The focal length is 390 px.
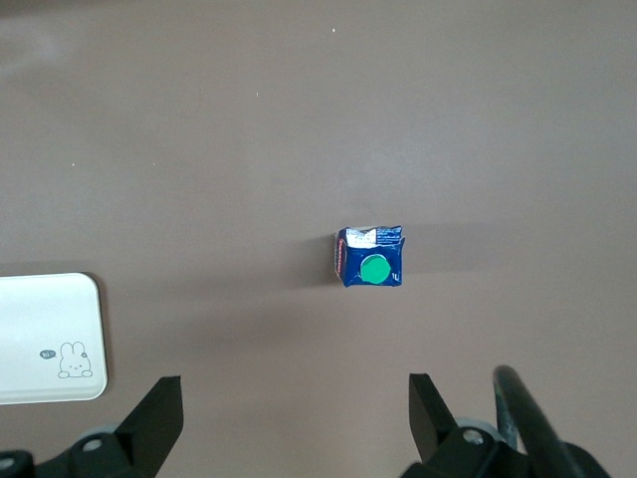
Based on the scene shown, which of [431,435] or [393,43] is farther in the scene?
[393,43]

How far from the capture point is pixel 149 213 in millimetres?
639

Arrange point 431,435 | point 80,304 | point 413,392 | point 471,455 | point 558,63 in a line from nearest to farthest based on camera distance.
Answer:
point 471,455 < point 431,435 < point 413,392 < point 558,63 < point 80,304

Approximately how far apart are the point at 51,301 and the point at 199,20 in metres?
0.53

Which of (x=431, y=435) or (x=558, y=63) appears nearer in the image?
(x=431, y=435)

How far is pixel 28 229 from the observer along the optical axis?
2.116ft

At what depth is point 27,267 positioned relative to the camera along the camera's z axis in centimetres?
65.0

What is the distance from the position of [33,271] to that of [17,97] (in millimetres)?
289

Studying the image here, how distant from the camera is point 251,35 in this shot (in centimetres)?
61.2

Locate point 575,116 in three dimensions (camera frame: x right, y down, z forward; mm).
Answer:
(408, -200, 611)

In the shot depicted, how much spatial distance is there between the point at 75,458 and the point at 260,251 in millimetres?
545

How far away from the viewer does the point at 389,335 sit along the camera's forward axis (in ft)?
2.12

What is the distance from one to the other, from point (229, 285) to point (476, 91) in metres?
0.51

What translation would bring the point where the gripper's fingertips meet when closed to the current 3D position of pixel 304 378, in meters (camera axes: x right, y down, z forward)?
(-0.018, 0.176, 0.493)

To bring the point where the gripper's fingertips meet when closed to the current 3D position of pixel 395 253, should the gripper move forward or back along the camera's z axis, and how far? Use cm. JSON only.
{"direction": "forward", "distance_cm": 27.5}

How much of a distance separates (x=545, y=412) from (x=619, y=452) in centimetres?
14.3

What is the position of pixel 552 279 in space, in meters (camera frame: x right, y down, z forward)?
(0.385, 0.064, 0.634)

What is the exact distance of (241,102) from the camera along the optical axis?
2.037 feet

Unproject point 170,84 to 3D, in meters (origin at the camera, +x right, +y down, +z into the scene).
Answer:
(-0.244, -0.254, 0.621)

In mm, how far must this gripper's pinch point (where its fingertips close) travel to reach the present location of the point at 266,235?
486

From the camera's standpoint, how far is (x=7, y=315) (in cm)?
64.9

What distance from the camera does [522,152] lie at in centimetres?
61.8

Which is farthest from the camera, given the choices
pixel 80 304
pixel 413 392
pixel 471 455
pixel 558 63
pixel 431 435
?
pixel 80 304

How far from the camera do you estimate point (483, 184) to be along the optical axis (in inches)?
24.55

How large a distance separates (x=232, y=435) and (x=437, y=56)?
721 millimetres

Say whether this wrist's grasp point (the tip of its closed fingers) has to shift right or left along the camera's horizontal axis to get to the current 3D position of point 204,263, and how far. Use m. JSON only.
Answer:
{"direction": "left", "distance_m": 0.184}

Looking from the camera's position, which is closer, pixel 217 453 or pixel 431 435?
pixel 431 435
